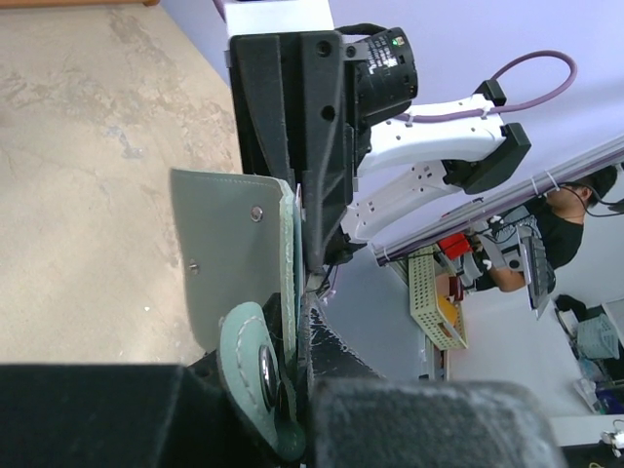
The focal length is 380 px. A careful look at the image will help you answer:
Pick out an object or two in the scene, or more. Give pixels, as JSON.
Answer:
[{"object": "card holder", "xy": [229, 249]}]

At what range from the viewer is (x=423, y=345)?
3.398 feet

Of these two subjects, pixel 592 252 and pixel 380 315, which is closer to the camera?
pixel 380 315

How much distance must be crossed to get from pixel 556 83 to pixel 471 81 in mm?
157

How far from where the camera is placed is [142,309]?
1.499ft

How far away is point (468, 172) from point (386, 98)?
0.24 m

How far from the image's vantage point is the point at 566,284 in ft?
9.49

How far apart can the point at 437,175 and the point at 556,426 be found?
94.54 inches

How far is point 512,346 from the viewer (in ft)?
9.17

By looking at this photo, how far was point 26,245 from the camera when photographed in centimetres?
38.5

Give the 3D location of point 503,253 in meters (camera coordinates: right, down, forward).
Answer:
(0.473, 0.042, 0.956)

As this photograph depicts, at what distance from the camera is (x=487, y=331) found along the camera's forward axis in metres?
3.02

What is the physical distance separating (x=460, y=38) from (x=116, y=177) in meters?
0.66

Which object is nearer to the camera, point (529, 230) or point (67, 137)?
point (67, 137)

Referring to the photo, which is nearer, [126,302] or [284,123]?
[284,123]

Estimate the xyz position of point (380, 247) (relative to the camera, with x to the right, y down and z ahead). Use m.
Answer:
(0.175, 0.027, 1.043)

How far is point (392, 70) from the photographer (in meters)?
0.28

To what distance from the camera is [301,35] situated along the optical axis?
18.9cm
